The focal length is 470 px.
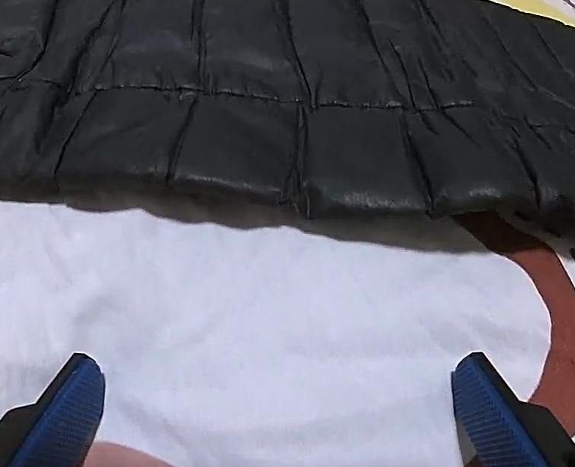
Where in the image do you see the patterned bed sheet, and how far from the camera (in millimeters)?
[205, 306], 117 millimeters

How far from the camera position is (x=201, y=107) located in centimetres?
14.6

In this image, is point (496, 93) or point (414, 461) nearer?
point (414, 461)

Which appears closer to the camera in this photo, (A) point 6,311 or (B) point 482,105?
(A) point 6,311

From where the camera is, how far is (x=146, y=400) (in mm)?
100

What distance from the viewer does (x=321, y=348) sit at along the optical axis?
114mm

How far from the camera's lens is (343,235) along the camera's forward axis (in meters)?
0.136

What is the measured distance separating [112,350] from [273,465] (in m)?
0.047

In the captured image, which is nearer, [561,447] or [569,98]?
[561,447]

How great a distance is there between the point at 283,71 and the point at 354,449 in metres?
0.127

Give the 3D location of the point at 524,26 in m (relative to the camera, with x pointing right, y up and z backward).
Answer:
(0.132, 0.115, -0.216)

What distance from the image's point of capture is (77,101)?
0.147 m

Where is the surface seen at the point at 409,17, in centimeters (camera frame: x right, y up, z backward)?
(5.8, 10.2, -19.9)

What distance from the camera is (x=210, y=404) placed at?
102 millimetres

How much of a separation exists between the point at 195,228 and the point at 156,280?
20 millimetres

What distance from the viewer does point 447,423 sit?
0.104 metres

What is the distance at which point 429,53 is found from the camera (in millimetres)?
181

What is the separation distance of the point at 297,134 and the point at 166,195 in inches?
1.77
